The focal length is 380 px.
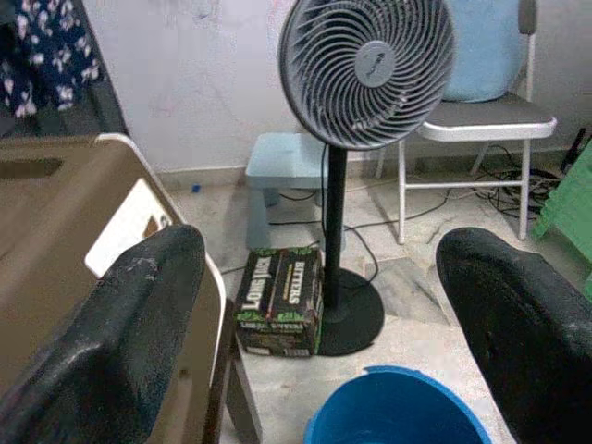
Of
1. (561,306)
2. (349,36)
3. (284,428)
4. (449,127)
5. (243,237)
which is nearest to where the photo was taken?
(561,306)

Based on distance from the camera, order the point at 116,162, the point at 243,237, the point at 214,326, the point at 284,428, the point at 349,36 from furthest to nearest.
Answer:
the point at 243,237
the point at 284,428
the point at 349,36
the point at 214,326
the point at 116,162

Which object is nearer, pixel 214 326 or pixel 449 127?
pixel 214 326

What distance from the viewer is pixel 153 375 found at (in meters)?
0.071

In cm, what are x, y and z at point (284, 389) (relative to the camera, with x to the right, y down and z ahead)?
(-3.3, 38.2, 86.2)

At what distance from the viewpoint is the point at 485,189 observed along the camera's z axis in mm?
1424

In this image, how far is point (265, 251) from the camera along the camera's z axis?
99.2cm

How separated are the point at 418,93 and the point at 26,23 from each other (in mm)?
774

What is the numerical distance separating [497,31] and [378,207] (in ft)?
2.099

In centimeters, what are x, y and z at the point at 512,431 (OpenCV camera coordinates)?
(4.1, 4.0, 7.2)

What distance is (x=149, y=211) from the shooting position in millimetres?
306

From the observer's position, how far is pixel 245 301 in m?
0.882

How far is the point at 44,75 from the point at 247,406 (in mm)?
783

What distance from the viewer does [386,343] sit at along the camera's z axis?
94.0cm

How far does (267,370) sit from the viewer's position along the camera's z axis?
897mm

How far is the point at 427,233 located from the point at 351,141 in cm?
76.2

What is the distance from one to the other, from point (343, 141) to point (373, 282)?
23.85 inches

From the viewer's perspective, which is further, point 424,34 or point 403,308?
point 403,308

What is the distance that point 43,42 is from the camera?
790 mm

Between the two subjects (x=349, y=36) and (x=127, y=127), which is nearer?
(x=349, y=36)

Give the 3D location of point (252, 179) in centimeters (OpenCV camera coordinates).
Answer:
(-13.3, -12.2, 107.7)

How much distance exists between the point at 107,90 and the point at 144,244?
1.380 metres

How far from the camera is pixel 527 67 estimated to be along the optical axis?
1.180 metres
